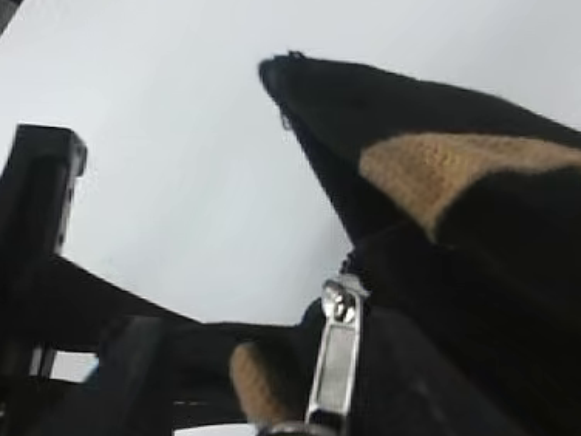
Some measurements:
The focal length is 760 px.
Q: Guess how far the spot at <149, 336> is from the lens. [cm]
A: 10.7
Q: How long would a straight line from the spot at <50, 64> to the spot at <135, 166> be? [cm]
A: 16.0
Q: How far back from the lens is the spot at <50, 64>? [cm]
A: 58.5
Q: distance camera the spot at <175, 42>
[cm]
A: 49.4
